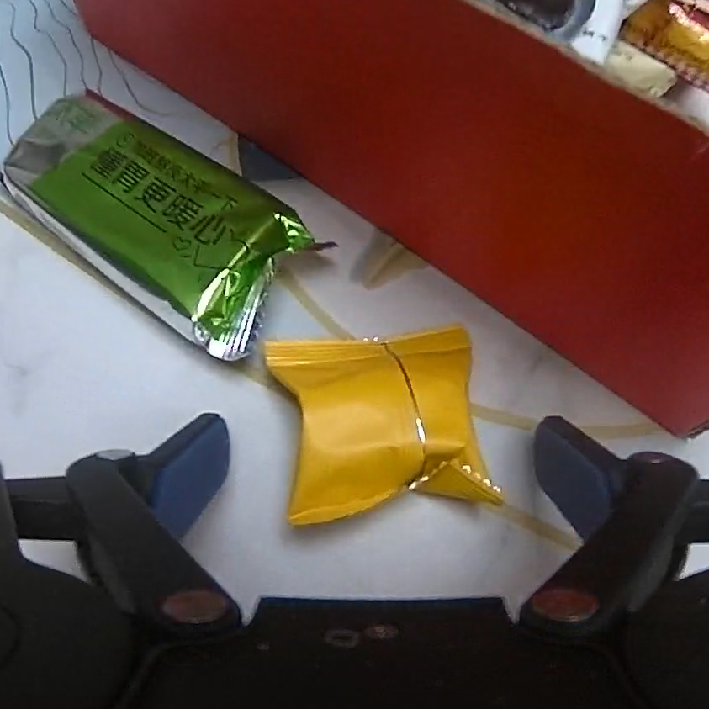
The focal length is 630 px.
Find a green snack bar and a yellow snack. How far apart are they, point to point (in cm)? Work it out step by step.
Green snack bar: at (153, 212), depth: about 17.3 cm
Yellow snack: at (380, 431), depth: about 13.3 cm
Offset in the image plane: about 8.4 cm
Depth offset = 17.3 - 13.3 = 4.0 cm
Straight-line distance = sqrt(offset in the image plane^2 + depth offset^2) = sqrt(8.4^2 + 4.0^2) = 9.3 cm
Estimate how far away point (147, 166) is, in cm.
18.0
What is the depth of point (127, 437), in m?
0.16
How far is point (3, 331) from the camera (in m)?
0.17
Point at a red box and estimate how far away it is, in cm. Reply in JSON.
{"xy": [565, 187], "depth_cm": 11.5}
